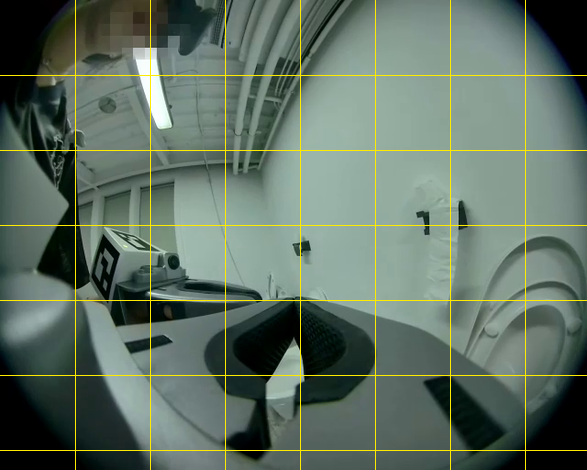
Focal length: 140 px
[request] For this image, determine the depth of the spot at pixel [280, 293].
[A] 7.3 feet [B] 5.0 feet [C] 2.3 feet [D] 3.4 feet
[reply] B
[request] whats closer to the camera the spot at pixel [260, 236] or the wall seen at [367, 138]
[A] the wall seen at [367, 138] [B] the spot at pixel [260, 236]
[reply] A
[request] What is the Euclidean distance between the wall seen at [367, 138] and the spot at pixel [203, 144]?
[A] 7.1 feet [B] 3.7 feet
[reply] A
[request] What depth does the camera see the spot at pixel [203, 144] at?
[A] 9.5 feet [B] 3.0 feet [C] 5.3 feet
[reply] C
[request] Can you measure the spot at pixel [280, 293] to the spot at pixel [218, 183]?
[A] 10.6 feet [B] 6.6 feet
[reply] B
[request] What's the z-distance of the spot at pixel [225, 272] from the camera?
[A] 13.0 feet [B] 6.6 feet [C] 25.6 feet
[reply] B
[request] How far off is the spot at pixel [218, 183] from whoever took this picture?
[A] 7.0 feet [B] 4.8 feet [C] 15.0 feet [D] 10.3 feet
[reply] A
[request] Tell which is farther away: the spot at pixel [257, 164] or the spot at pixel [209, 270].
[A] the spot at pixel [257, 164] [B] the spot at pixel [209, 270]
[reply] A
